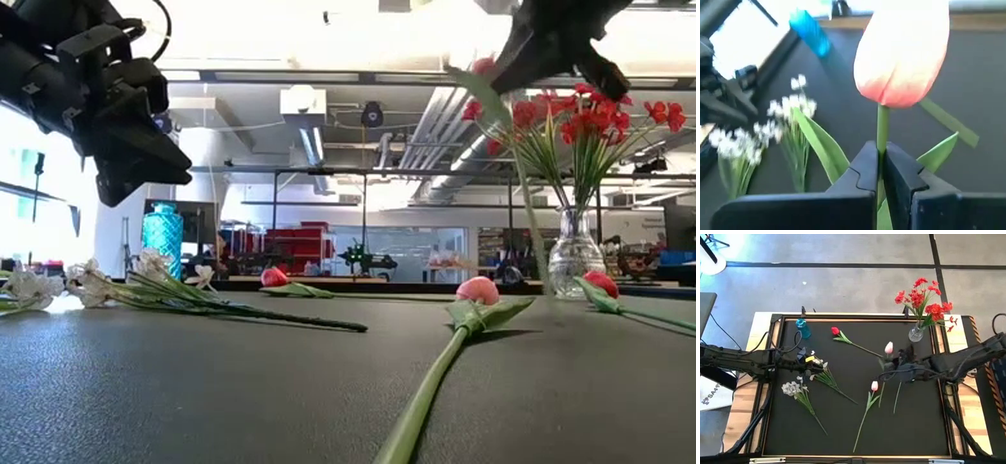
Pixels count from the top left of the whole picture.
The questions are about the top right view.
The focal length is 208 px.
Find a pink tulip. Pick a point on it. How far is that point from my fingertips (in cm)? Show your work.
Where the fingertips would meet: at (884, 150), depth ≈ 10.9 cm
Pink tulip: at (902, 54), depth ≈ 8.0 cm
Forward = object depth - fingertip depth = 8.0 - 10.9 = -2.9 cm
Right of the fingertips ≈ 0.4 cm
Down from the fingertips ≈ -4.2 cm
Distance = √(forward² + right² + down²) = √((-2.9)² + 0.4² + (-4.2)²) = 5.1 cm
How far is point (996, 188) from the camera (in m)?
0.247
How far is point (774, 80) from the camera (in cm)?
60.1
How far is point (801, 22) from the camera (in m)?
0.484
